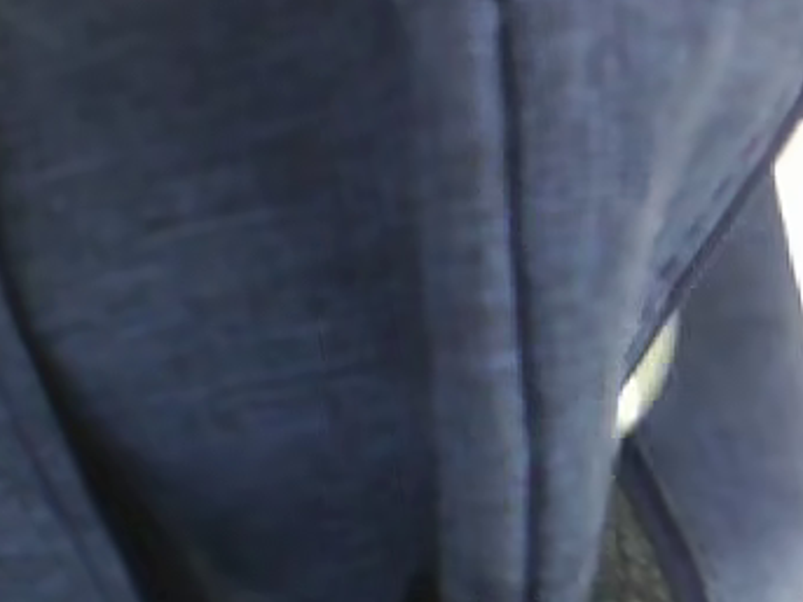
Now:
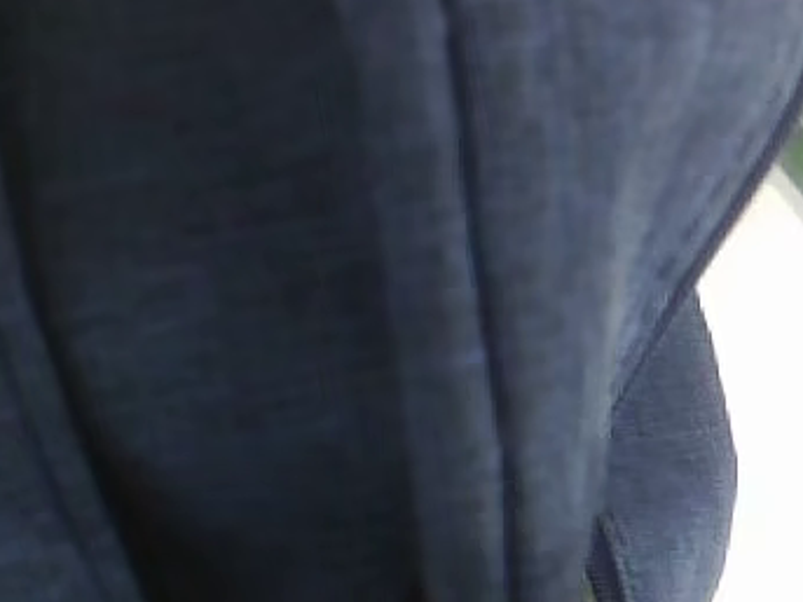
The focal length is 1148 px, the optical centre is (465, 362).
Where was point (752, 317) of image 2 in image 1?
out of view
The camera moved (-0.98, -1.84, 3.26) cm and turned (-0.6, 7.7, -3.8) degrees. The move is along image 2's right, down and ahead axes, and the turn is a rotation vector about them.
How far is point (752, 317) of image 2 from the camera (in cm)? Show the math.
In image 1: out of view, so can't triangulate
Depth by eye ≈ 33.8 cm
